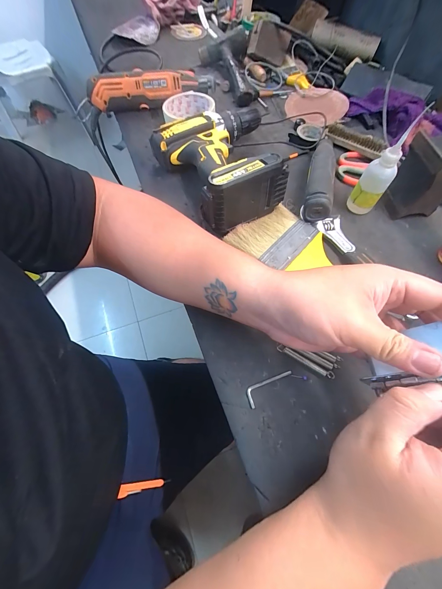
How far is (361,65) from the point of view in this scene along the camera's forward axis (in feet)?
1.607

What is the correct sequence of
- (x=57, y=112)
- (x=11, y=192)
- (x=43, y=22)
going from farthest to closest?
1. (x=57, y=112)
2. (x=43, y=22)
3. (x=11, y=192)

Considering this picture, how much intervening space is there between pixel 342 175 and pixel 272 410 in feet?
1.245

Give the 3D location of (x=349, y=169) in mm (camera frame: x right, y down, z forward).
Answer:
(215, -209, 400)

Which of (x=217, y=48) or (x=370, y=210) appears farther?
(x=217, y=48)

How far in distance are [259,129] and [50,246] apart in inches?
15.71

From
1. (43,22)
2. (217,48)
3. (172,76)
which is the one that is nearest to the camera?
(172,76)

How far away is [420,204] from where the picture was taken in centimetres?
33.1

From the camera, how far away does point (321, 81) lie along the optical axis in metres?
0.503

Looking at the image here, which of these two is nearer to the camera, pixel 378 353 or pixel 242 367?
pixel 378 353

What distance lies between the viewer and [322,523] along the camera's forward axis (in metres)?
0.164

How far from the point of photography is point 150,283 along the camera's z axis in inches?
10.79

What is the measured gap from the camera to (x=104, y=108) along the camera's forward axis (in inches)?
18.10

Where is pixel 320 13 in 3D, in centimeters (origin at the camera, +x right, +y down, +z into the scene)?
(23.6, -66.9, 56.6)

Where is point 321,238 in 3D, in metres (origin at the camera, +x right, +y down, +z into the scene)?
(0.143, -0.079, 0.338)

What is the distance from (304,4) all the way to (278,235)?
57.7 centimetres

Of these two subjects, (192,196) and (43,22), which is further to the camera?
(43,22)

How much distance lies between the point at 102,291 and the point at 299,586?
113.5cm

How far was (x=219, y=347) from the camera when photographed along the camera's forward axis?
0.902 feet

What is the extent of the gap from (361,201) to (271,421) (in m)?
0.320

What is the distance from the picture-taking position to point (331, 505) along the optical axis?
0.534ft

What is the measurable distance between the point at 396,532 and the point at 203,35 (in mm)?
993

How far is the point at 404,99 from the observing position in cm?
42.0
